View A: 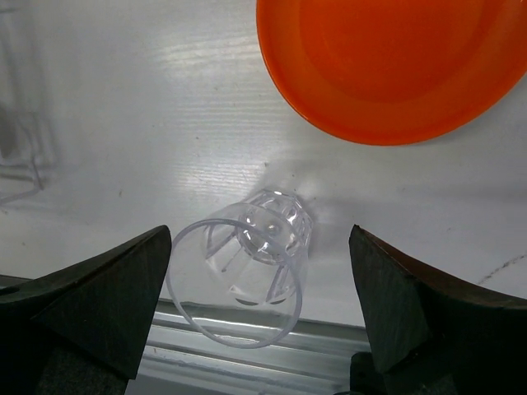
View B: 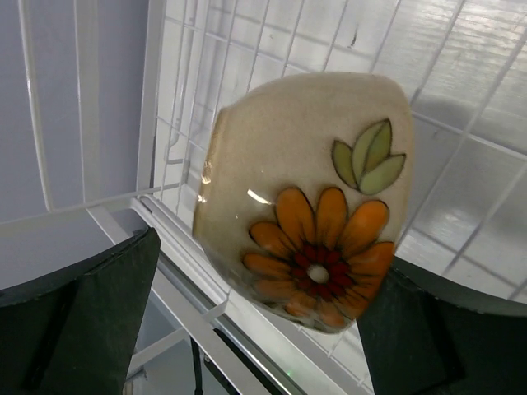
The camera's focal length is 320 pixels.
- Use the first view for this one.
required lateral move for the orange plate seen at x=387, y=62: Right.
